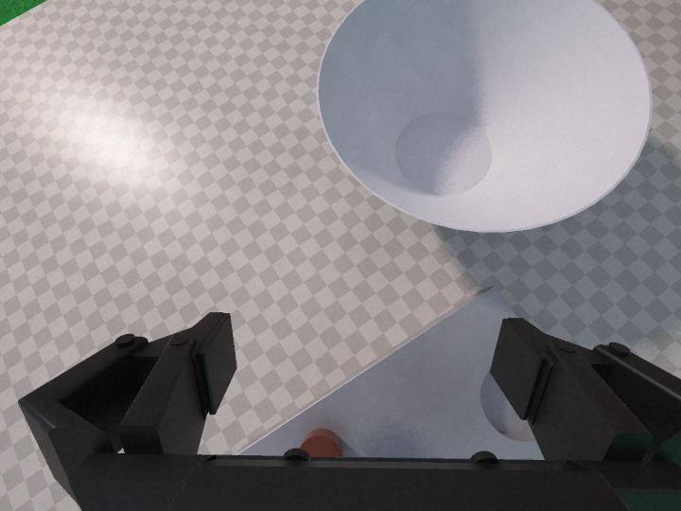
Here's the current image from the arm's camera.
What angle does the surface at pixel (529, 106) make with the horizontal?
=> 53°
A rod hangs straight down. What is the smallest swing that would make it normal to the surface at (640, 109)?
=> 54°
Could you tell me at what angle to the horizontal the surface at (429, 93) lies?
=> 52°
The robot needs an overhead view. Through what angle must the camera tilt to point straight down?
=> 15°
